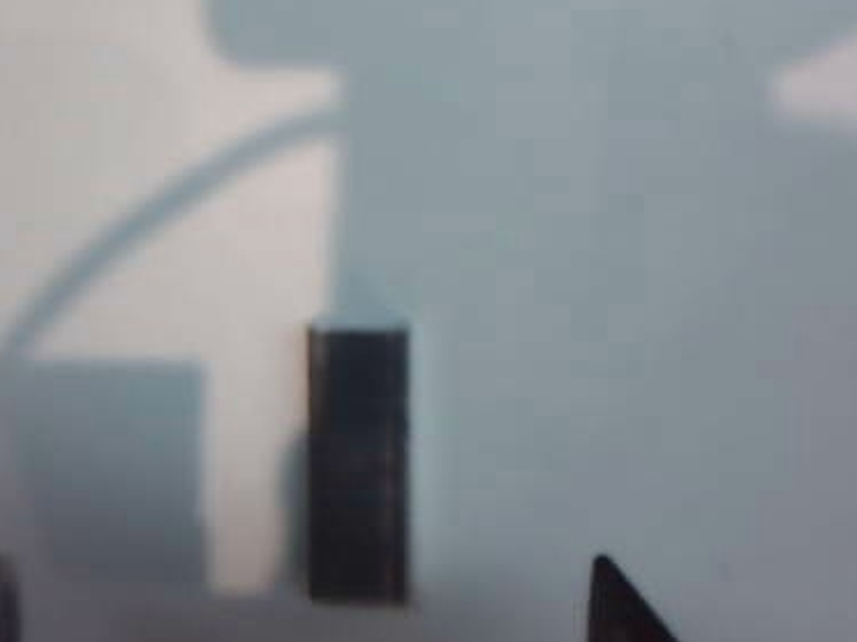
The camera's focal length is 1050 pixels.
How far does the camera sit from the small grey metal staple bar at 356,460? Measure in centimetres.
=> 13.1 centimetres
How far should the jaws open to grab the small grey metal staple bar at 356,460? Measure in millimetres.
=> 13 millimetres
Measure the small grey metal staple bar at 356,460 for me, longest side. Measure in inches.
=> 1.4 inches
